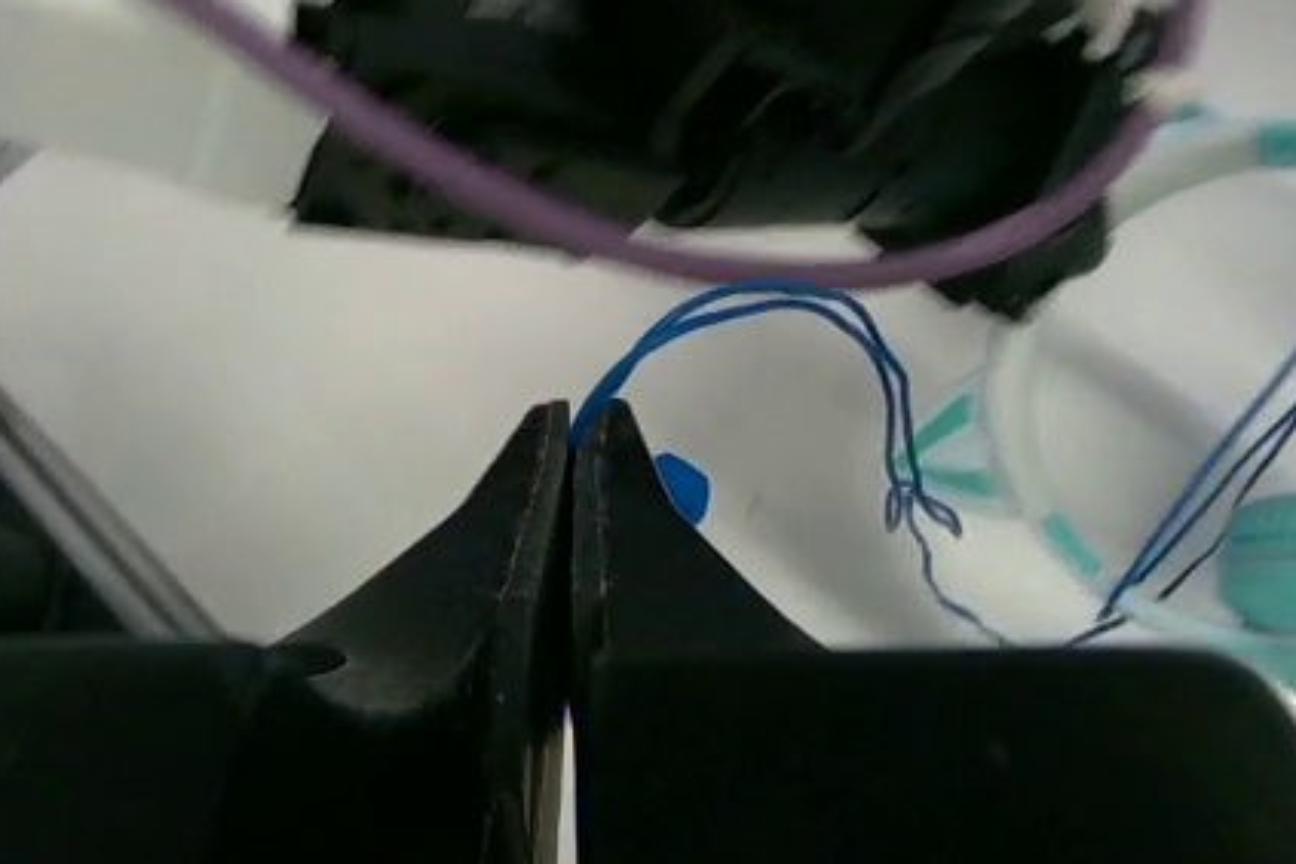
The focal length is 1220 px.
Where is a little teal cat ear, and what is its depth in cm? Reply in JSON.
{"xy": [957, 464], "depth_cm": 41.0}
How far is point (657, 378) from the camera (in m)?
0.547
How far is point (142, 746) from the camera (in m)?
0.032
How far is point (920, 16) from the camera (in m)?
0.248
